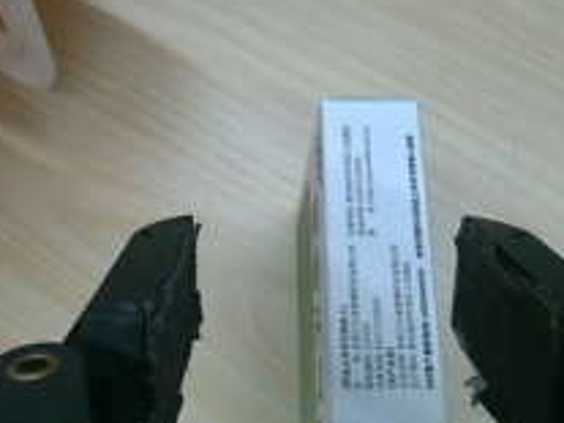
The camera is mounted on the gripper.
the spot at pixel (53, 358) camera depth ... 7 cm.
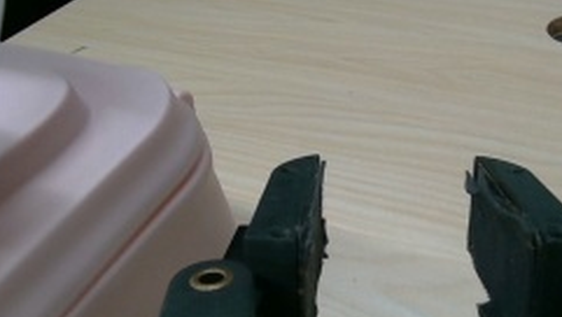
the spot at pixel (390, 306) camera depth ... 24 cm.
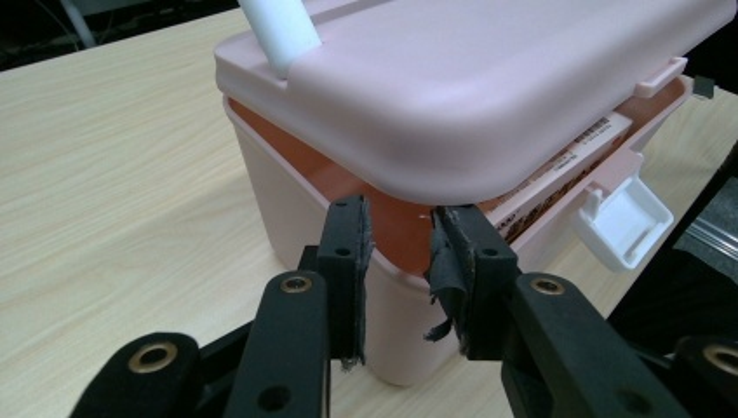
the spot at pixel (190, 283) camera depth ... 26 cm.
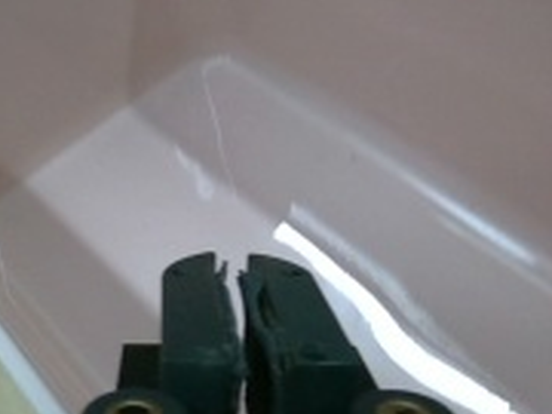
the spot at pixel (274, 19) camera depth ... 27 cm.
